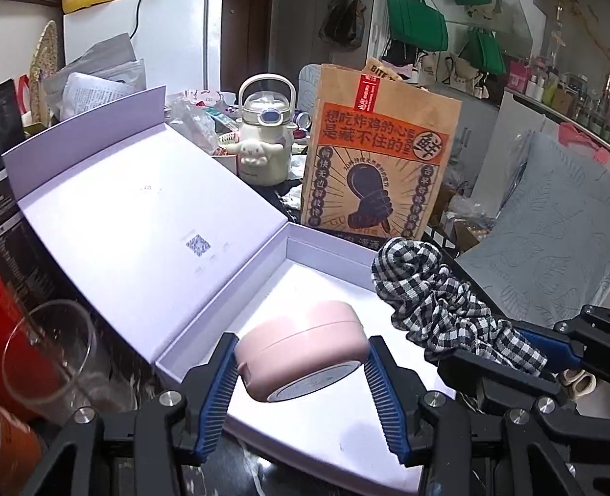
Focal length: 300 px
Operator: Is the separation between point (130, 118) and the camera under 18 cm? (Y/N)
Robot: N.
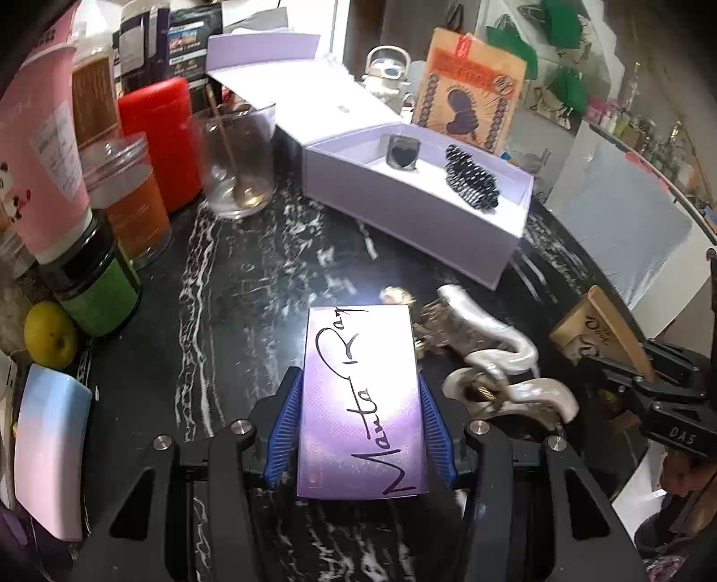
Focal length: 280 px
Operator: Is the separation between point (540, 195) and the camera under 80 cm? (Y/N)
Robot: N.
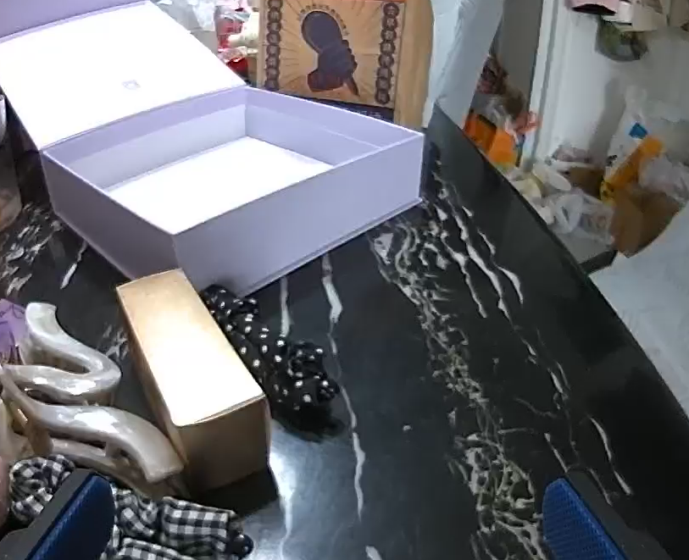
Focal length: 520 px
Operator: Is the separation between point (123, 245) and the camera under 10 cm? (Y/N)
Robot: N.
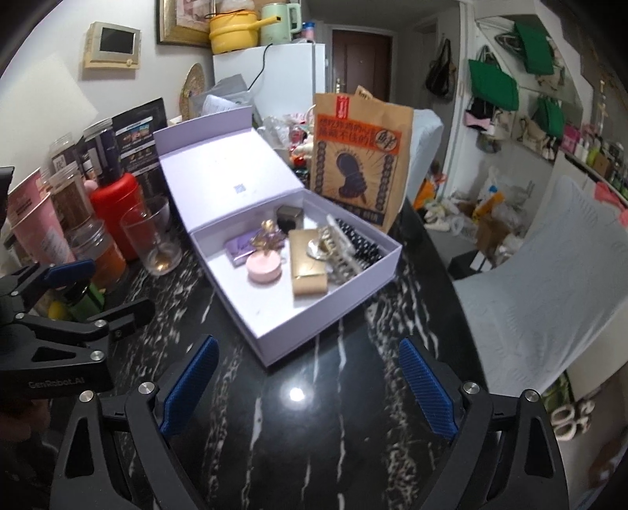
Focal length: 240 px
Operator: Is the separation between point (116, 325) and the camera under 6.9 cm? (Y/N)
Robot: N.
